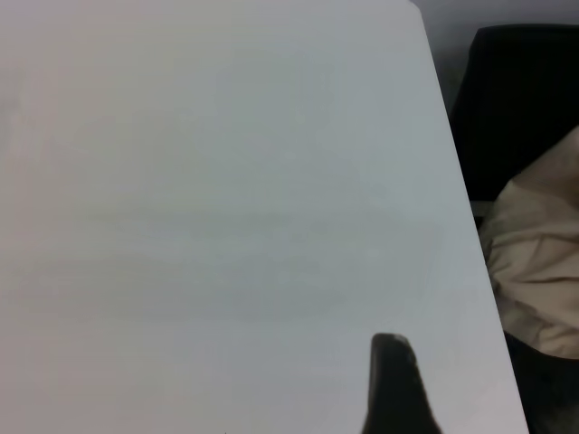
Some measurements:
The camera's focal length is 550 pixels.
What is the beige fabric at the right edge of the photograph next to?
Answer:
The beige fabric is next to a black object that resembles a chair.
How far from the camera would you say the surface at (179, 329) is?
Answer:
47.4 centimeters.
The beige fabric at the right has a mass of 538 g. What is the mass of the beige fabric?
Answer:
The mass of the beige fabric is 538 g.
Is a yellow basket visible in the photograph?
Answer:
No, there is no yellow basket visible in the photograph.
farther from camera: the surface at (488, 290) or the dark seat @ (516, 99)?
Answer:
The dark seat @ (516, 99).
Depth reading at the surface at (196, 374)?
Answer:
45.6 centimeters.
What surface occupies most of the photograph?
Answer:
A plain white tabletop.
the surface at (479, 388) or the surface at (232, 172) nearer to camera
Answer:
The surface at (479, 388).
